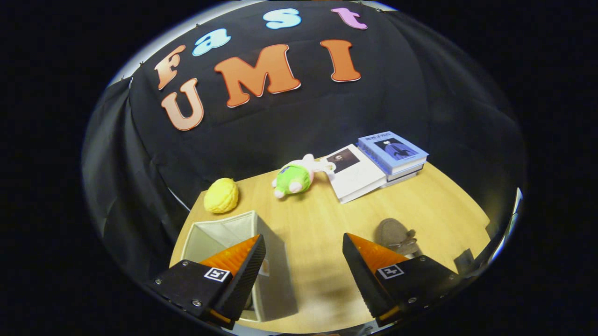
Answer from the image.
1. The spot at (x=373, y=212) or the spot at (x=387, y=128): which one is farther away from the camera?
spot at (x=387, y=128)
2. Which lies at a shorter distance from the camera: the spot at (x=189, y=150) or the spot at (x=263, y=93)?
spot at (x=263, y=93)
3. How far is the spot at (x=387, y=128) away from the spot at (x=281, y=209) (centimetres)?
72.1
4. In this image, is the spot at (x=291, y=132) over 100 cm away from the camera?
no
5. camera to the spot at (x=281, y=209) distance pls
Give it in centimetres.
49.9
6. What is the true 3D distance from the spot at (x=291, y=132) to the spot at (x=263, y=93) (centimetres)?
26.1
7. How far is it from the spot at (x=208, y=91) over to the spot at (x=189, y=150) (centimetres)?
42.0
